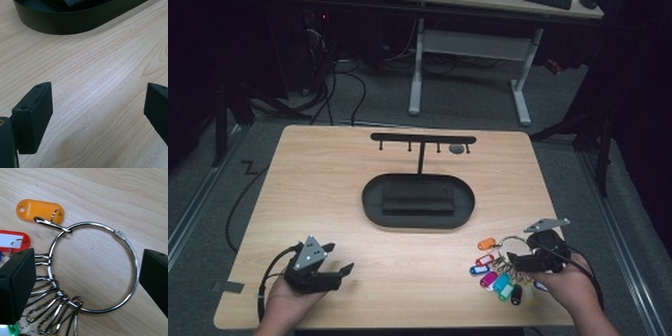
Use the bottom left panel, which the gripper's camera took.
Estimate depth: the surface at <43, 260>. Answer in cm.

Around 14 centimeters.

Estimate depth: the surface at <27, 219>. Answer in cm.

Around 15 centimeters.

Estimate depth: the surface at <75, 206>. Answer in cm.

Around 17 centimeters.

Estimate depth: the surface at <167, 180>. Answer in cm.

Around 19 centimeters.

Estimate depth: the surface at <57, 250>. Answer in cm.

Around 15 centimeters.

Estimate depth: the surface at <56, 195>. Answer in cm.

Around 17 centimeters.

